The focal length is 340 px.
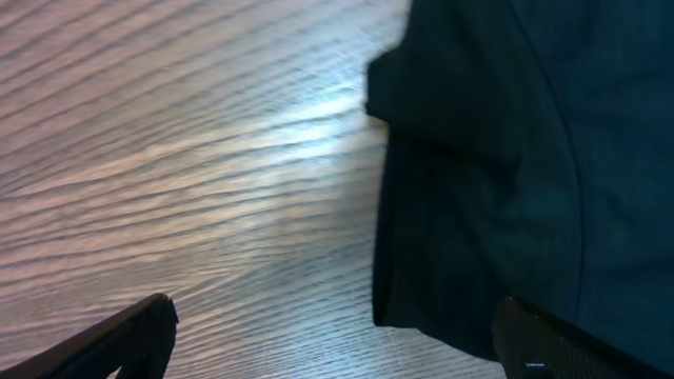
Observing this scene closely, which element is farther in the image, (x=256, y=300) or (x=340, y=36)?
(x=256, y=300)

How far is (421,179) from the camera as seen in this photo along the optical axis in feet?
0.520

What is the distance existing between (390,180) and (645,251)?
0.392 ft

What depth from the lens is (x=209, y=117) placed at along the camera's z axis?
0.535 ft

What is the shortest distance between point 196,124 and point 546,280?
18.2 centimetres

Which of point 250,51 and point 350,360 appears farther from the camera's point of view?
point 350,360

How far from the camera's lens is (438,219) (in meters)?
0.161

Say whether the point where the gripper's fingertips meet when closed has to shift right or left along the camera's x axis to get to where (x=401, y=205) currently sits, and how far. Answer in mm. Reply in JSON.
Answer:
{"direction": "right", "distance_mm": 32}

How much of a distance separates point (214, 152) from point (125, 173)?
48mm

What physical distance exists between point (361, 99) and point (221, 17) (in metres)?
0.074

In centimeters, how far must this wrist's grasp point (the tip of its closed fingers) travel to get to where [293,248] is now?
7.8

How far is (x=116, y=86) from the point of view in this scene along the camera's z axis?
16.4 centimetres

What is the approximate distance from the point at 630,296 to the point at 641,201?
4.5 cm

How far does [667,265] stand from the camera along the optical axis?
154 millimetres

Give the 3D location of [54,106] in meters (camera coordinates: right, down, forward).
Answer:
(-0.140, -0.041, 0.169)

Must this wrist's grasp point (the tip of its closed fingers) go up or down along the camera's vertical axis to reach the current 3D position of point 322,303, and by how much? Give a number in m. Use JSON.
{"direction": "down", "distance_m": 0.024}

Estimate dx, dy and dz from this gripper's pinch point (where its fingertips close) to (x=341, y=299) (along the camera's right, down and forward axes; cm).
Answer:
(0.4, 2.1, 7.7)

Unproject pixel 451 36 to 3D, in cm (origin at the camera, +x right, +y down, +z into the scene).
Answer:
(5.1, -6.6, 14.8)

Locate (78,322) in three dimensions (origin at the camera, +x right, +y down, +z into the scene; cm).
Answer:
(-14.2, 7.5, 18.8)

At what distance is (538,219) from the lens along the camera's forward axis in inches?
6.15

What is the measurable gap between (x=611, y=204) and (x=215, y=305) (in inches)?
7.73

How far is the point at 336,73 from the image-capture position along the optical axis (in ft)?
0.507

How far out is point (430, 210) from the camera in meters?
0.160

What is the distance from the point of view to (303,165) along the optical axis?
0.534ft
